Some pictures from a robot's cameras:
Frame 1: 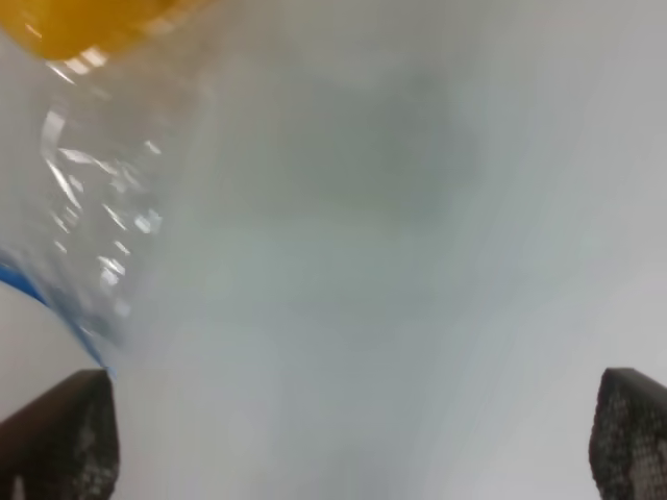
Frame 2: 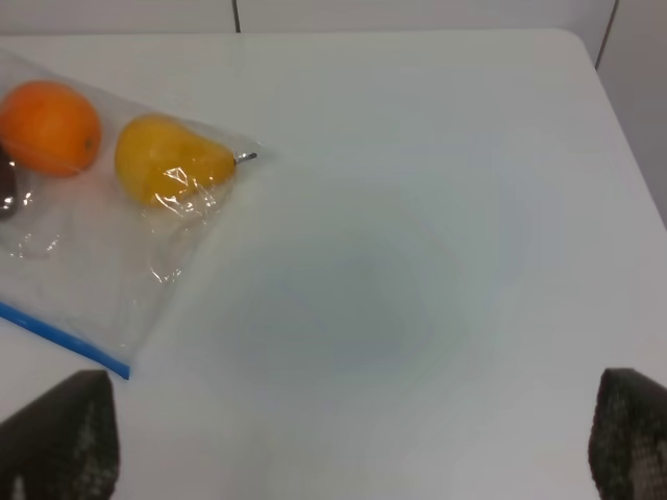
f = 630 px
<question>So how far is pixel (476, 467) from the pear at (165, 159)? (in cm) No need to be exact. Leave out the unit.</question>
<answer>32</answer>
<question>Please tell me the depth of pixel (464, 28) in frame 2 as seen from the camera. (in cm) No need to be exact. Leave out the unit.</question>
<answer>67</answer>
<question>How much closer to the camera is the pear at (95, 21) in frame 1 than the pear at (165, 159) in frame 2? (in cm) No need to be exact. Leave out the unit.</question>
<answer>22</answer>
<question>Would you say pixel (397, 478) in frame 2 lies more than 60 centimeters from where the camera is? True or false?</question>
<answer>false</answer>
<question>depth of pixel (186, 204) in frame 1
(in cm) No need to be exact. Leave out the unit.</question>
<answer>29</answer>
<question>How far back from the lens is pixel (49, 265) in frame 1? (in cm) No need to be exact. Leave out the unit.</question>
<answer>31</answer>
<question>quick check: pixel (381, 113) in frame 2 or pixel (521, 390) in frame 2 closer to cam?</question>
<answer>pixel (521, 390) in frame 2</answer>
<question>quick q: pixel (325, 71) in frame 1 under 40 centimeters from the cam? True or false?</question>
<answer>true</answer>
